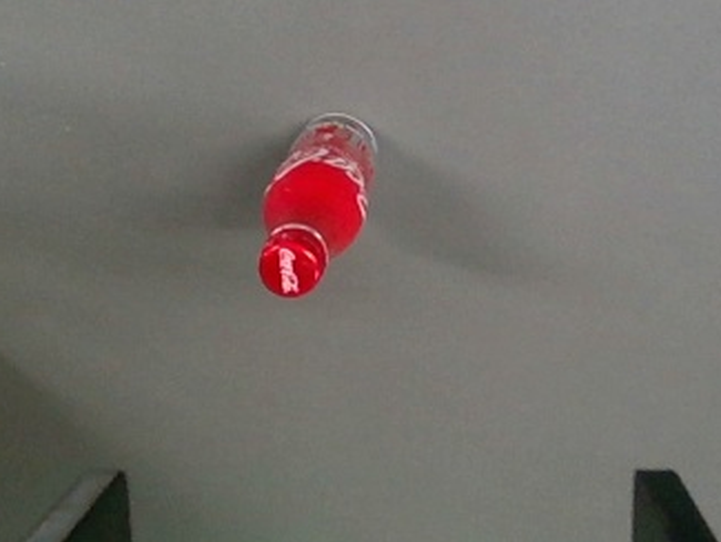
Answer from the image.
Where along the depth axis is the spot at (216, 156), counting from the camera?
55.3 cm.
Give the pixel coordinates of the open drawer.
Not in view.
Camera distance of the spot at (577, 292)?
57.1 cm.
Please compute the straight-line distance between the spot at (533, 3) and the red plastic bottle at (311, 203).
20.0 cm.
